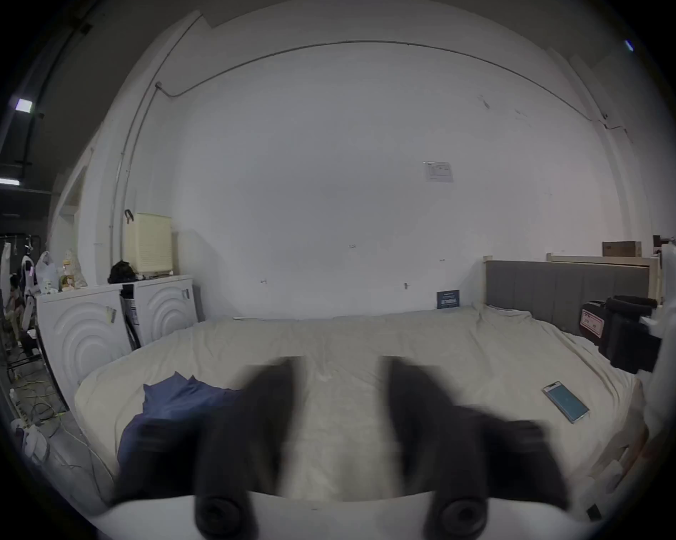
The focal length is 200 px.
<question>Could you estimate how far the surface at <233, 135> is from the camera?
1) 0.84 m 2) 1.35 m 3) 0.33 m 4) 0.53 m</question>
<answer>2) 1.35 m</answer>
<question>The surface at <492, 136> from the surface at <484, 133>, distance?
1) 0.09 m 2) 0.06 m 3) 0.14 m</question>
<answer>1) 0.09 m</answer>
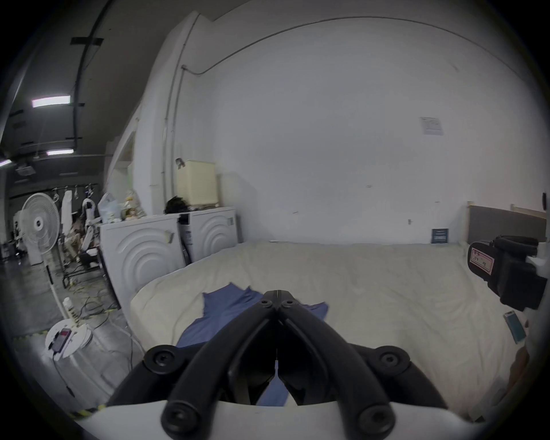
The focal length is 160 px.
<question>Could you estimate how far the surface at <194, 140> is from the camera?
1) 3.04 m 2) 4.64 m 3) 1.30 m 4) 1.99 m</question>
<answer>4) 1.99 m</answer>
<question>The surface at <159, 146> from the surface at <306, 100>, distance?
1) 1.78 m 2) 3.57 m</question>
<answer>1) 1.78 m</answer>
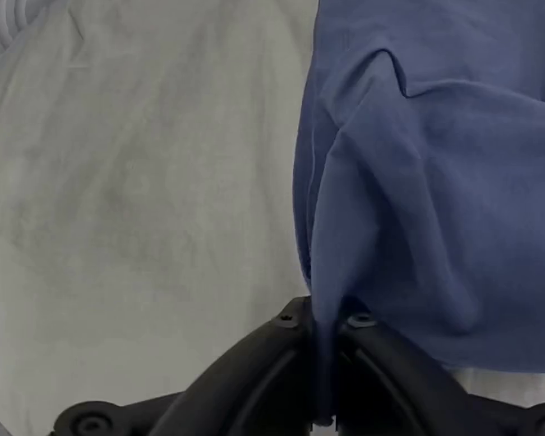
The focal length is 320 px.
<question>Could you estimate how far the surface at <274, 3> is from the camera?
1) 0.63 m 2) 0.22 m 3) 0.37 m 4) 1.06 m</question>
<answer>2) 0.22 m</answer>
<question>The surface at <274, 3> from the surface at <264, 15>, distance?
1) 0.02 m 2) 0.04 m</question>
<answer>1) 0.02 m</answer>
